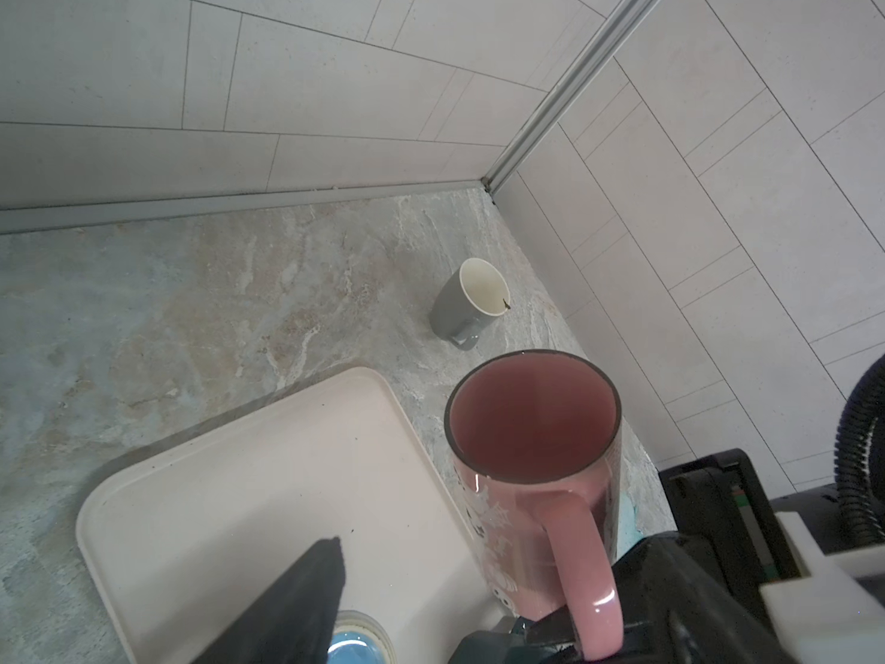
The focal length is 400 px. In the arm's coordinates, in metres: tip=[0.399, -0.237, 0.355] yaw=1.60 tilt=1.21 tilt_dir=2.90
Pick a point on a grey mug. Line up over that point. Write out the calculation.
Grey mug: at (471, 303)
Spot straight below the gripper: (235, 631)
Gap right in the picture ≈ 0.137 m
Gap up in the picture ≈ 0.303 m
Picture right, in the arm's axes = (cos(yaw), sin(yaw)) = (cos(1.60), sin(1.60)) = (-0.029, 1.000)
Picture up, in the arm's axes = (-sin(yaw), cos(yaw)) = (-1.000, -0.029)
Move = gap right × picture right + gap up × picture up = 0.137 × (-0.029, 1.000) + 0.303 × (-1.000, -0.029) = (-0.307, 0.128) m
Goal = tip + move = (0.399, -0.237) + (-0.307, 0.128) = (0.092, -0.109) m
Distance to move = √((-0.307)² + 0.128²) = 0.333 m
Lined up to begin with (within 0.02 m)? 0.333 ≥ 0.02, so no
